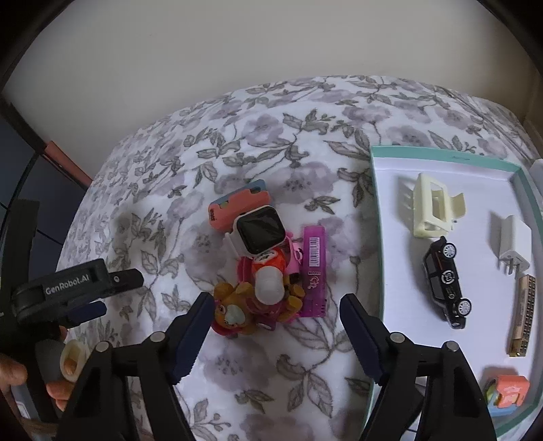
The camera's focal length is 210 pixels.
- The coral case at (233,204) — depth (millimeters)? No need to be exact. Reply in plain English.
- Its depth is about 213 mm.
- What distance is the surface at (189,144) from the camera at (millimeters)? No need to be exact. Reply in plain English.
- I'd estimate 343 mm.
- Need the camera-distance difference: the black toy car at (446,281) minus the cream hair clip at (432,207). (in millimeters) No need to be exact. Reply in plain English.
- My estimate is -30 mm.
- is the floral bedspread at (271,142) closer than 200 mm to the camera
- No
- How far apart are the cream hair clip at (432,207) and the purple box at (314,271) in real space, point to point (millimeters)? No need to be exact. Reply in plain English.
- Roughly 120 mm.
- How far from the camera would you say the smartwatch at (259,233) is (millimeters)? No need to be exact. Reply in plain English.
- It's 157 mm away.
